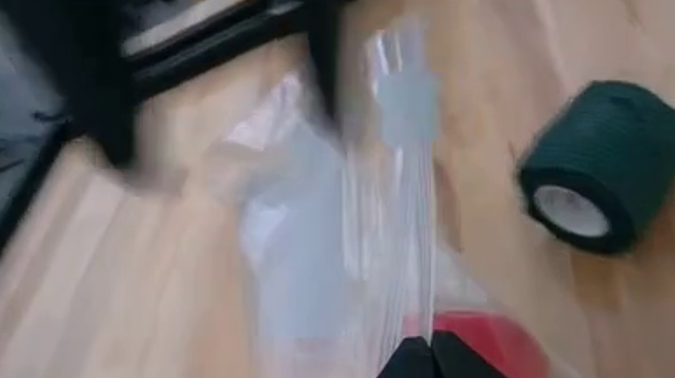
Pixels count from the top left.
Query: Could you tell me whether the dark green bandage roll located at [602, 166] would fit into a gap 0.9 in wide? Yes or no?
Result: no
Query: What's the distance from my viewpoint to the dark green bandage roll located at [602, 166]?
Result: 0.210 m
